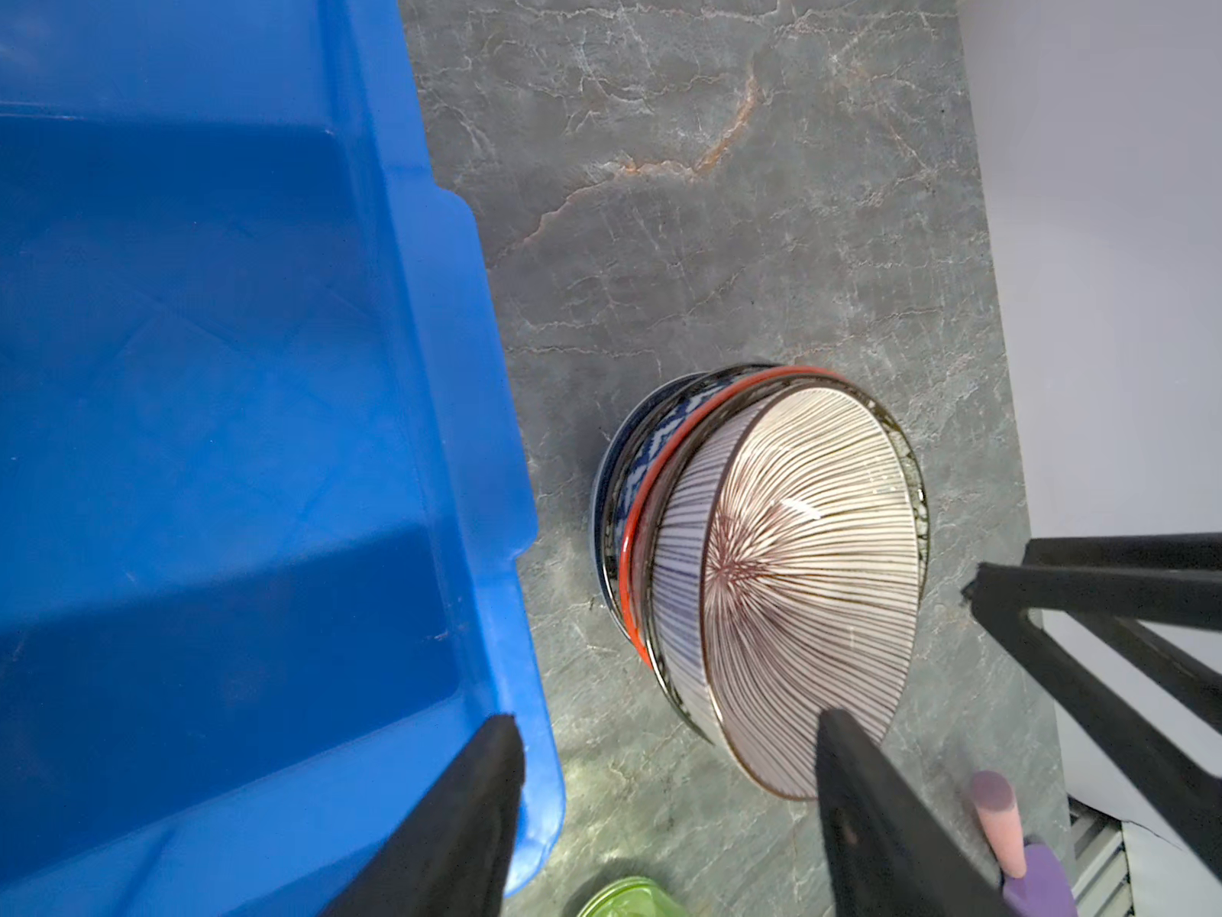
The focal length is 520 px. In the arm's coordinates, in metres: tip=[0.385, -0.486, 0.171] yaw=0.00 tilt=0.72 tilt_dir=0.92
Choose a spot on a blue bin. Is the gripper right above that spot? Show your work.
Blue bin: pixel (224, 494)
Going straight down, the gripper lands at: (493, 605)
Error right in the image ≈ -0.093 m
Error up in the image ≈ 0.045 m
Image right, in the arm's axes = (cos(yaw), sin(yaw)) = (cos(0.00), sin(0.00)) = (1.000, 0.000)
Image up, in the arm's axes = (-sin(yaw), cos(yaw)) = (0.000, 1.000)
Move = error right * image right + error up * image up = -0.093 * (1.000, 0.000) + 0.045 * (0.000, 1.000) = (-0.093, 0.045) m
New position = tip + move = (0.385, -0.486) + (-0.093, 0.045) = (0.292, -0.441) m
Distance to move = sqrt((-0.093)^2 + 0.045^2) = 0.103 m
Lined up (within 0.02 m)? 0.103 >= 0.02, so no
